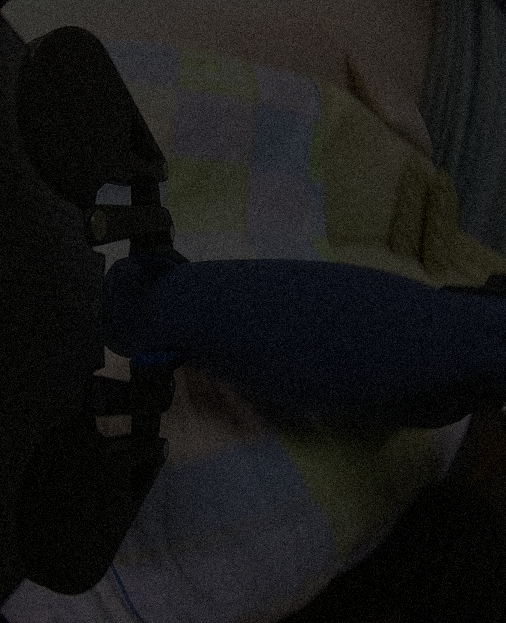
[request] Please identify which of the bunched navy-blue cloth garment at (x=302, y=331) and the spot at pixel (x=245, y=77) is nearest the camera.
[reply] bunched navy-blue cloth garment at (x=302, y=331)
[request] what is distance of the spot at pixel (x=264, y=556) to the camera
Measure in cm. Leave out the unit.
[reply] 16.1
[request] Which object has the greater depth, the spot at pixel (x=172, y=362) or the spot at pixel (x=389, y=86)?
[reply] spot at pixel (x=389, y=86)
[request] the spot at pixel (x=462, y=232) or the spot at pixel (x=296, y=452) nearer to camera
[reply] spot at pixel (x=296, y=452)
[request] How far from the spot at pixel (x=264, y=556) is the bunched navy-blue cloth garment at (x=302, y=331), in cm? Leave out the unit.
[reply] 18.3
